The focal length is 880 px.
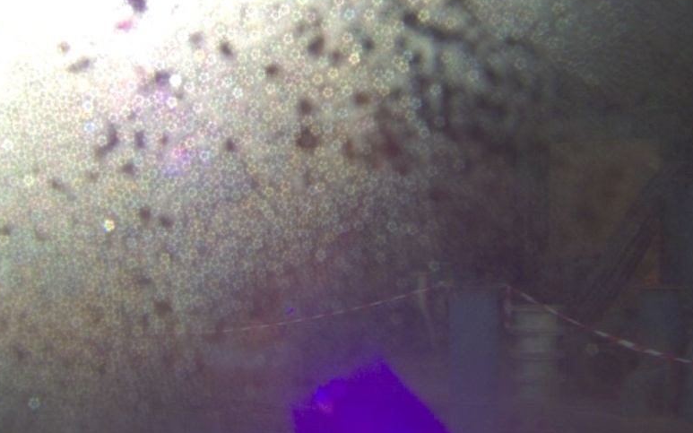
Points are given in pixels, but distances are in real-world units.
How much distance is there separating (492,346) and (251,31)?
1109cm

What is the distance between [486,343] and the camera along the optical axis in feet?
19.4

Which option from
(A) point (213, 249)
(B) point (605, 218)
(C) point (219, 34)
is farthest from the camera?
(C) point (219, 34)

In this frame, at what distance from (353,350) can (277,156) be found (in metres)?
14.0

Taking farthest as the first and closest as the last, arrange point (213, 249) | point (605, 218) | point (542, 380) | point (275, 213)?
point (275, 213) → point (605, 218) → point (213, 249) → point (542, 380)

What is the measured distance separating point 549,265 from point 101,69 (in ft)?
33.5

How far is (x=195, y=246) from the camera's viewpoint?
8.23 meters

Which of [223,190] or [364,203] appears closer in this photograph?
[223,190]

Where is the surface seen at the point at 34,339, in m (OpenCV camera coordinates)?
(-3.37, 1.28, 9.17)

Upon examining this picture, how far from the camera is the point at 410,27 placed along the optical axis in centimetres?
1549

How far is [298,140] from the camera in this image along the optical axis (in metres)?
23.6

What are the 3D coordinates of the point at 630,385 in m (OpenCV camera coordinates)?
(2.14, 1.24, 7.05)

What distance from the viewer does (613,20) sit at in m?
14.8

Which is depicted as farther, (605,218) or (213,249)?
(605,218)

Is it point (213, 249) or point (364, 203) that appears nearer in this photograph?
point (213, 249)

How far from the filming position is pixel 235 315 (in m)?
8.85

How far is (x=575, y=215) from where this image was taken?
46.6 ft

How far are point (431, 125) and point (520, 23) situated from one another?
6.90m

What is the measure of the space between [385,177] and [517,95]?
13.8 ft

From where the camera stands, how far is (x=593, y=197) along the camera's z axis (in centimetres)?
1409

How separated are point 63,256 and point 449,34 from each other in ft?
28.3

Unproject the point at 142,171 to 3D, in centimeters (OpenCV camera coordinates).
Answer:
(-371, -78, 1567)

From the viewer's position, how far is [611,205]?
45.8 feet
